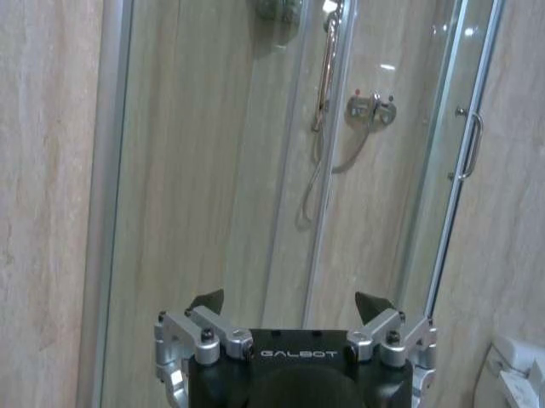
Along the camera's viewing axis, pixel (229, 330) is 14.3 cm out.
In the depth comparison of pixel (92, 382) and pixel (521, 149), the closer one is pixel (92, 382).
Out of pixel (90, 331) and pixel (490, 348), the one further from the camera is pixel (490, 348).
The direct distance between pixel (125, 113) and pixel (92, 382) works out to 47.7 cm.
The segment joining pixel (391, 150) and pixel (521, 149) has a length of 51.1 cm.
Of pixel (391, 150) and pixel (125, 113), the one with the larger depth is pixel (391, 150).
